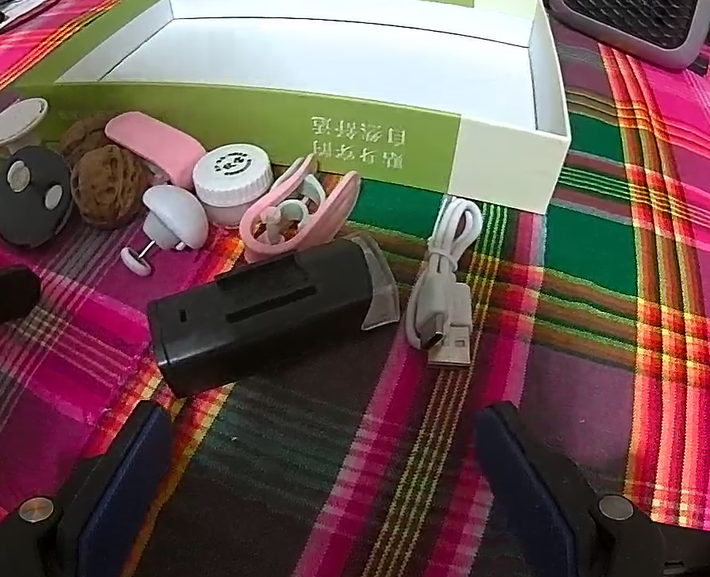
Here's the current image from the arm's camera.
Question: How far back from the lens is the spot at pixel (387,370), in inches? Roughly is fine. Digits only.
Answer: 5

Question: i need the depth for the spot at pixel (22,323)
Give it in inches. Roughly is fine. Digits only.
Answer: 6

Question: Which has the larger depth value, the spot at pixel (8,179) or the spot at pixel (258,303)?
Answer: spot at pixel (8,179)

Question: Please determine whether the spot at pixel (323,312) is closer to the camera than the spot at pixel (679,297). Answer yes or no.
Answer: yes

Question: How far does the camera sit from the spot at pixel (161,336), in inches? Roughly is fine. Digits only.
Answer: 5

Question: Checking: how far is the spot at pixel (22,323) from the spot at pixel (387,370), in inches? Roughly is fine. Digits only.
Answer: 5

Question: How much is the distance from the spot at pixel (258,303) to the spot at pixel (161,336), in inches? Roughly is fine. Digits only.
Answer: 1

